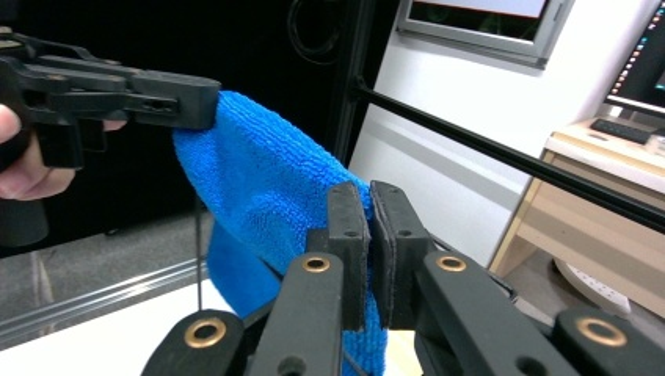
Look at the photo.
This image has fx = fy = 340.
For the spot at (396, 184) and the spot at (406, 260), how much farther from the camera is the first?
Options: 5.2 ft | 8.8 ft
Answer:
5.2 ft
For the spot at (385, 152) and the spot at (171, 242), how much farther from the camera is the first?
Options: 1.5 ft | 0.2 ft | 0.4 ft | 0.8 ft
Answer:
0.8 ft
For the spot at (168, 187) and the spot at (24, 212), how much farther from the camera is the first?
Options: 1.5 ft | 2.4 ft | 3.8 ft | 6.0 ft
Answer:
3.8 ft
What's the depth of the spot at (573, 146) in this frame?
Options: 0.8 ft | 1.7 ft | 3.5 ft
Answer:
3.5 ft
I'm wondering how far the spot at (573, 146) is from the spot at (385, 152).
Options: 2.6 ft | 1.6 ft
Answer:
2.6 ft
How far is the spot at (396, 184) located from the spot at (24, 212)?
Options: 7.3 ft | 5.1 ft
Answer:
5.1 ft
